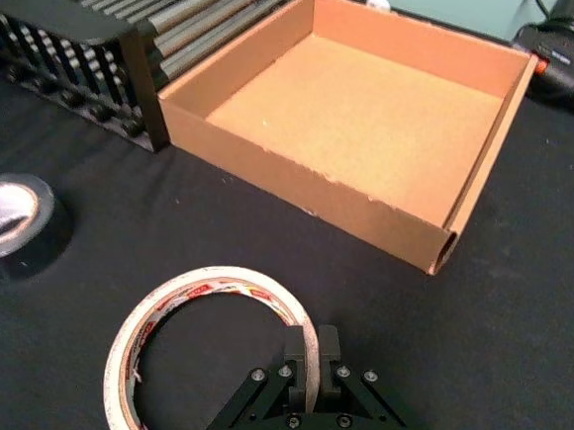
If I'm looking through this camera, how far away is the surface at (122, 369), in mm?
175 mm

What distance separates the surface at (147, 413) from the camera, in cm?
17.3 cm

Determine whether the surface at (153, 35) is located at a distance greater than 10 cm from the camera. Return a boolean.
True

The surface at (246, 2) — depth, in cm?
29.7 cm

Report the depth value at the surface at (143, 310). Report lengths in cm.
18.7 cm

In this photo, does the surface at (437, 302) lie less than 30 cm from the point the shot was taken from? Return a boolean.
True

